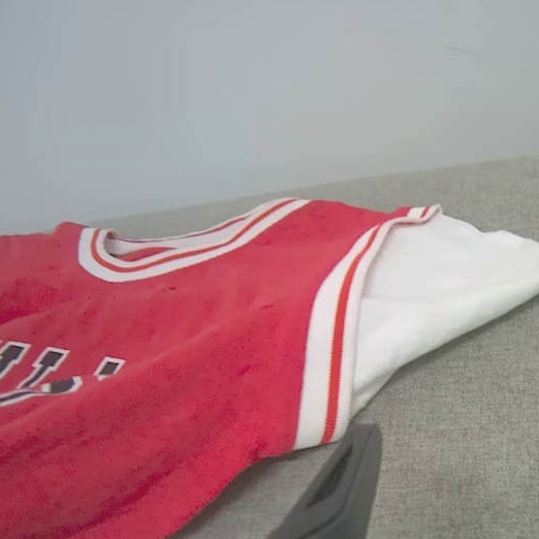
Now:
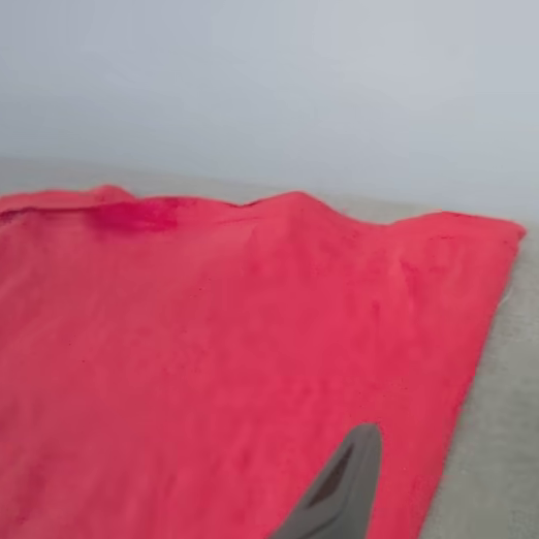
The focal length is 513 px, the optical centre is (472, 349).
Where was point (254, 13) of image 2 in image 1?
[239, 81]
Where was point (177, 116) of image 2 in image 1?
[176, 193]
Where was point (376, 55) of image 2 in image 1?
[338, 92]
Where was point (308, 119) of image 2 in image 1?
[289, 165]
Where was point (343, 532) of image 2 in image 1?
on the gripper
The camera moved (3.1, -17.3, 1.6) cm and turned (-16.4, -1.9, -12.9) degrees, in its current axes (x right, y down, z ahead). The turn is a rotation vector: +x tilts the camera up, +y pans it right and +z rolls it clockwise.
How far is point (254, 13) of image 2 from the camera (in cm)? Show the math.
Match in image 1: (239, 81)
Lens distortion: too large to triangulate
Depth: about 37.4 cm
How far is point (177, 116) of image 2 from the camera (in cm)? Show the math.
Match in image 1: (176, 193)
Lens distortion: small
Without the rotation = (176, 193) rotated by (16.4, 1.9, 12.9) degrees = (218, -57)
Disparity in y = -57 - 116 = -173 px
Pixels from centre = -57 - 349 = -406 px
Depth = (focal length * move down - pixels from centre * move ahead) / disparity = (513 * (-17.3) - (-406) * 1.6) / (-173) = (-8874.9 - (-649.6)) / (-173) = -8225.3 / (-173) = 47.5 cm
